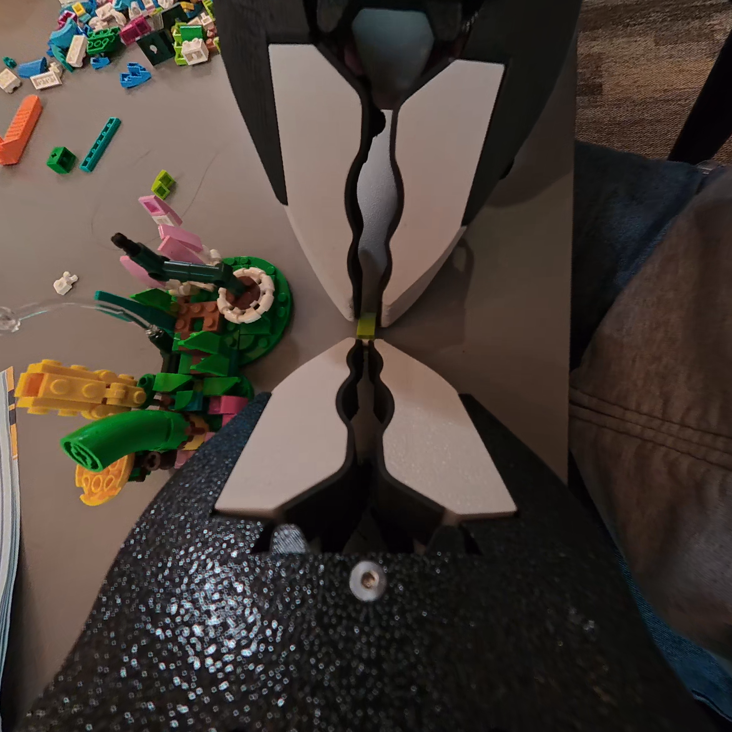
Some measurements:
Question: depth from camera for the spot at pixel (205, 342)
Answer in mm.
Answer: ~128 millimeters.

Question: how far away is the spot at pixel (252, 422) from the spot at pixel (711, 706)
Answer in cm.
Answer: ~34.1 centimeters.

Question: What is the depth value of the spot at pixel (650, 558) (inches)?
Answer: ~6.0 inches.

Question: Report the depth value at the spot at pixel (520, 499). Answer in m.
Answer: ~0.066 meters.

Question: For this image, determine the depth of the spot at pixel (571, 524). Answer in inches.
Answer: ~2.4 inches.

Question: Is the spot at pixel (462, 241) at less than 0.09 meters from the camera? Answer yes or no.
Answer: No.

